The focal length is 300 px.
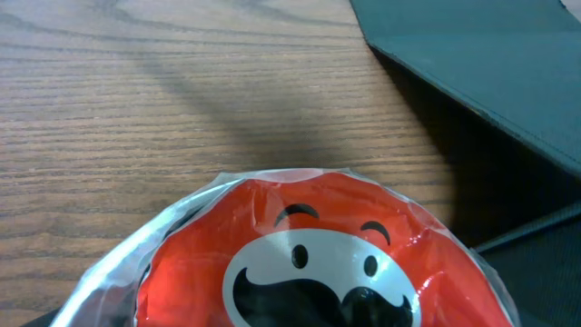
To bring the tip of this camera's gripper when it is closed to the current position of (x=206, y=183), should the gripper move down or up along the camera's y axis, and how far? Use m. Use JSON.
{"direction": "up", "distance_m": 0.023}

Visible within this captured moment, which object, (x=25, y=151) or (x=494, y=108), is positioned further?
(x=25, y=151)

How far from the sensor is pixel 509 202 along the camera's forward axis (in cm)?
17.5

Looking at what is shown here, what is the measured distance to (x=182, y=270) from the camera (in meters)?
0.07

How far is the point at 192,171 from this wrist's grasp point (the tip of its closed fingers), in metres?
0.10

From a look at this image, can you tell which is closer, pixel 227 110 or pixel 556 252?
pixel 556 252

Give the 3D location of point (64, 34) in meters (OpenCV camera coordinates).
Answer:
(-0.165, -0.093, 0.210)

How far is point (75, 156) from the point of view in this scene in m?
0.17

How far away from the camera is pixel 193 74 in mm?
203

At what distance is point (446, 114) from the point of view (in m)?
0.20

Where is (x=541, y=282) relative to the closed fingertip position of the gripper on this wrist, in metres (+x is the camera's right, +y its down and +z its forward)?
(0.090, 0.009, 0.009)

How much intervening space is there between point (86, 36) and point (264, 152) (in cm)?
16.1

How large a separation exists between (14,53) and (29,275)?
15.6 cm

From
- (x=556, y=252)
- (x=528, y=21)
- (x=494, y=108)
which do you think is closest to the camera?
(x=556, y=252)

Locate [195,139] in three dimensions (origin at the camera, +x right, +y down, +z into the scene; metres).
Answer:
(-0.058, -0.014, 0.178)

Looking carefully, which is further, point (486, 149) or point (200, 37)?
point (200, 37)

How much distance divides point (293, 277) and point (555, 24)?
35.0cm

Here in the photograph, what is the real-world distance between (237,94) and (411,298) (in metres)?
0.17

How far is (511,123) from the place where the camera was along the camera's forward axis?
0.12 meters

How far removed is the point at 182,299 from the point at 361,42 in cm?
22.7

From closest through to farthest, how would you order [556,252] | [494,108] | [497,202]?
1. [556,252]
2. [494,108]
3. [497,202]

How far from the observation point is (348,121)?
0.637ft

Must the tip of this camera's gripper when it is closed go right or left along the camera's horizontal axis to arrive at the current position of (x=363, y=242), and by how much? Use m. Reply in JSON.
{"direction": "right", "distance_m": 0.017}

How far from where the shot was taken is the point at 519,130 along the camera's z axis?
0.11 meters

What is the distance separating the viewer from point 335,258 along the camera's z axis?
0.07 meters

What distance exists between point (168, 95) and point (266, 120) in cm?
6.7

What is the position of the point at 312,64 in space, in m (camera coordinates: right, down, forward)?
(0.015, -0.072, 0.217)
